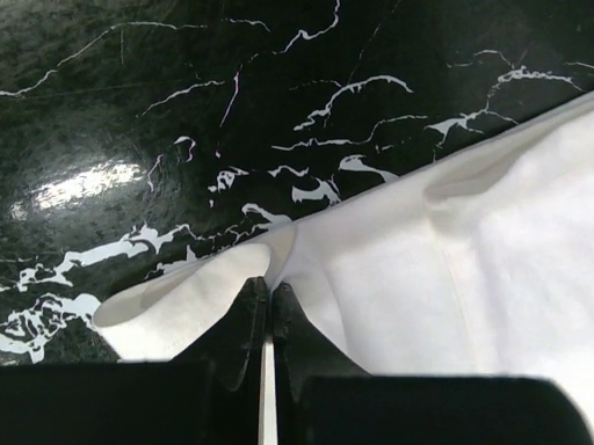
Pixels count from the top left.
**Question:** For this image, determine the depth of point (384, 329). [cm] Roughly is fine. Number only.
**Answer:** 19

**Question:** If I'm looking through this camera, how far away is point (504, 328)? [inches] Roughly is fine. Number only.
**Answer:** 8

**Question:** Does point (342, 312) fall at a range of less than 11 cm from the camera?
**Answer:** Nope

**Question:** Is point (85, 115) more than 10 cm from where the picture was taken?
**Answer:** Yep

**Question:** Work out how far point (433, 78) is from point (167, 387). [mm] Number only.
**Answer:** 145

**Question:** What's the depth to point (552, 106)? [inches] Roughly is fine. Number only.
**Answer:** 7

